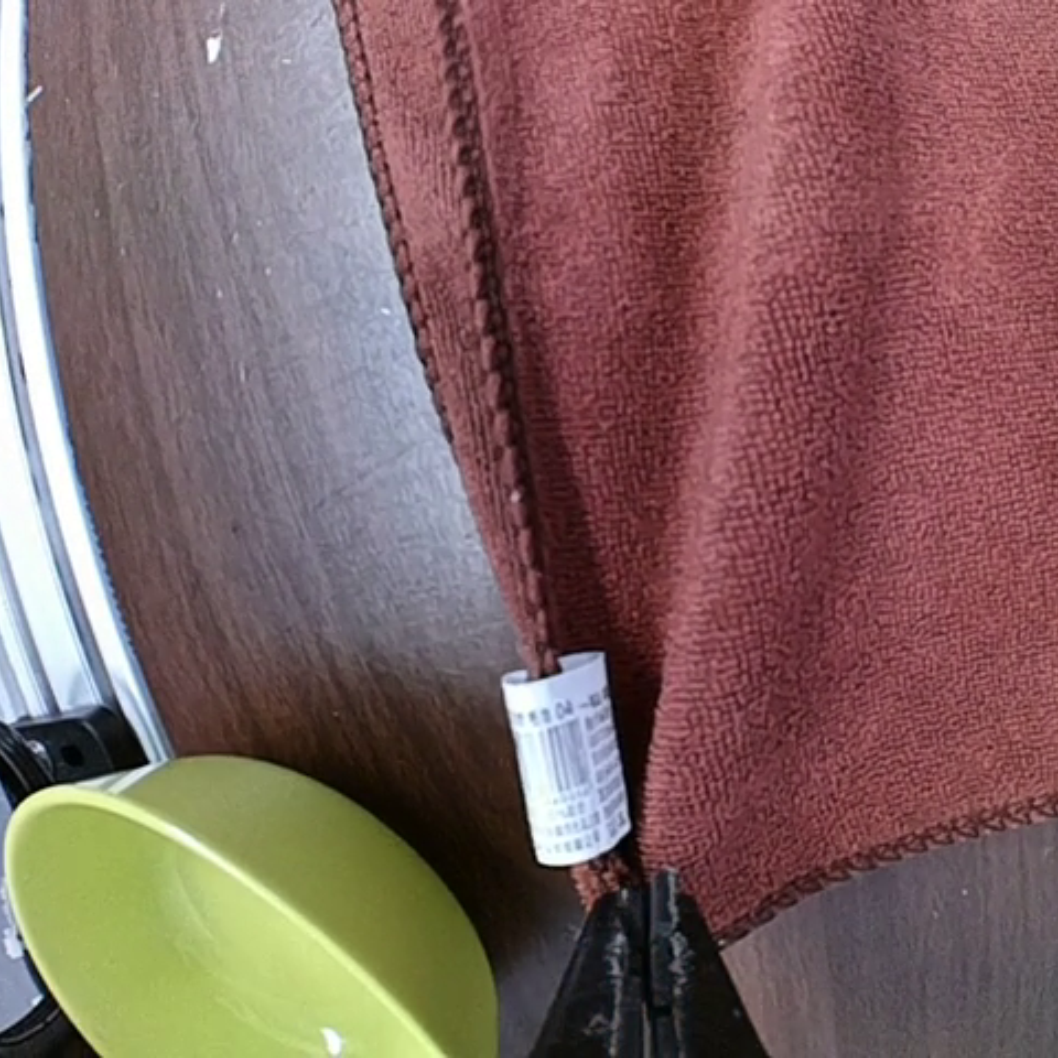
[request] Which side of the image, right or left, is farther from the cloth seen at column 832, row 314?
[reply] Left.
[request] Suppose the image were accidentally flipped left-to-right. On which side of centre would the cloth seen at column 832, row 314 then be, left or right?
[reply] Left.
